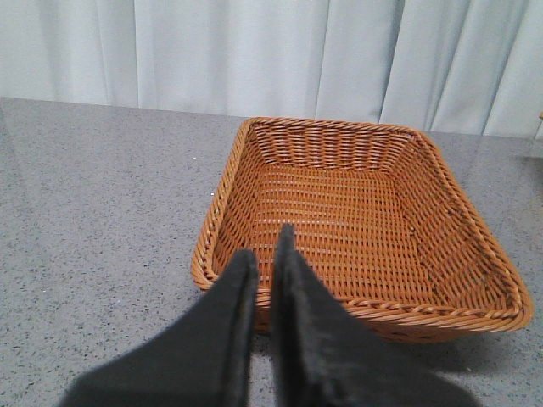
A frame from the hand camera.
Question: I wonder if the empty brown wicker basket at 221,196 is further away from the camera than the point at 78,370.
Answer: yes

Question: Where along the depth axis is the point at 11,342, counting from the camera? Give it in m. Answer in a sentence.
Answer: It's roughly 0.311 m from the lens.

Question: Any idea how far the point at 11,342 is from the empty brown wicker basket at 221,196? Give it in m. Tell me briefly.
Answer: 0.196 m

Question: Please report the distance between the lens and the point at 394,221. Give it in m. Tell me briefly.
Answer: Depth: 0.465 m.

Question: Give the depth of the point at 462,87 relative to the camera. Give it in m. Answer in a sentence.
Answer: The camera is 0.717 m from the point at 462,87.

Question: Quick one: depth of the point at 413,116? Give it in m. Tell me briefly.
Answer: Depth: 0.738 m.

